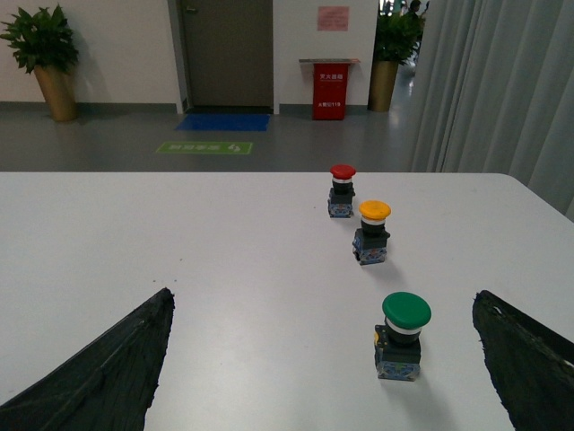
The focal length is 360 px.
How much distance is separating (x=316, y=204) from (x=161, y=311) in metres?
0.499

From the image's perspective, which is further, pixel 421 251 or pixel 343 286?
pixel 421 251

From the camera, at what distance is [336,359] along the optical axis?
12.91 inches

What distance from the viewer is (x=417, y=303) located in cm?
27.3

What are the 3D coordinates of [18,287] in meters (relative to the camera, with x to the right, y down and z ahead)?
(-0.312, 0.079, 0.410)

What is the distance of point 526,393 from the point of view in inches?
3.12

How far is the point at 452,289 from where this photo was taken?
1.364 feet

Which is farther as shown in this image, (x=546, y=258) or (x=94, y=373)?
(x=546, y=258)

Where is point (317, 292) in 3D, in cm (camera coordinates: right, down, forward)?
(3.4, 8.3, 40.8)

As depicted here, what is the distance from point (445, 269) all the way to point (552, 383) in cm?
40.1

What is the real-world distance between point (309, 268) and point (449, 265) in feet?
0.588

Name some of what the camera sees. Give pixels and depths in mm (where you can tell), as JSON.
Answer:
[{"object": "yellow button", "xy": [372, 232], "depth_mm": 418}, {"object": "red cabinet", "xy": [329, 90]}, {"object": "red-capped switch", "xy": [342, 189], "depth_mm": 523}, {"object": "white table", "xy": [179, 251], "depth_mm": 474}, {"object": "green-capped switch", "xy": [401, 335], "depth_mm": 269}]

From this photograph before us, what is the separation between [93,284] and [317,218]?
312mm

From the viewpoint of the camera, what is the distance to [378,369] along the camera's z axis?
0.311 m

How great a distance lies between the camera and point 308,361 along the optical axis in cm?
32.6

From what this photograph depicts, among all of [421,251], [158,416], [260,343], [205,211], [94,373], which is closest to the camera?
[94,373]

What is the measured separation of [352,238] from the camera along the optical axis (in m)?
0.500

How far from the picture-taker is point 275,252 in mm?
470
